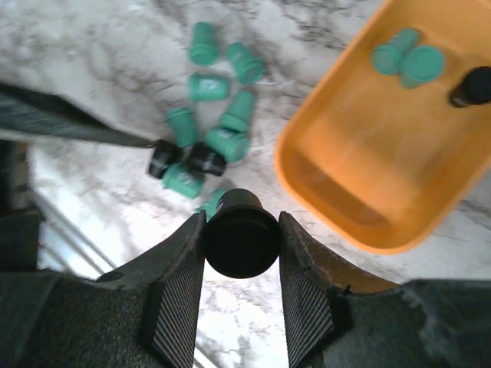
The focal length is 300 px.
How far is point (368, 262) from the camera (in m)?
0.336
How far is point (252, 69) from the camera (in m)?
0.335
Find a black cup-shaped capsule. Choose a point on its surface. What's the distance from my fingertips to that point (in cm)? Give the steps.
Where the fingertips would meet: at (235, 222), depth ≈ 14.9 cm
Black cup-shaped capsule: at (241, 237), depth ≈ 12.9 cm
Ahead = object depth - fingertip depth = 12.9 - 14.9 = -2.0 cm
Right of the fingertips ≈ 0.3 cm
Down from the fingertips ≈ 0.4 cm
Straight-line distance = √(ahead² + right² + down²) = √((-2.0)² + 0.3² + 0.4²) = 2.1 cm
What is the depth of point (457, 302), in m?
0.032
